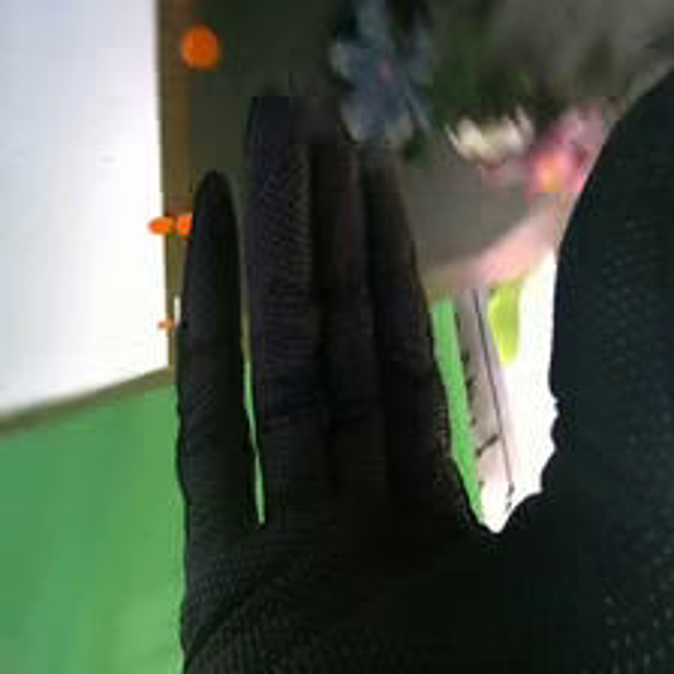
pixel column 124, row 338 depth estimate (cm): 28.4
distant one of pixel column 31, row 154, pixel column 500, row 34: pixel column 500, row 34
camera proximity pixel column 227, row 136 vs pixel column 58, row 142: pixel column 58, row 142
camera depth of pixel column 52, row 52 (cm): 11.7
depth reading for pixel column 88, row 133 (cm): 14.3
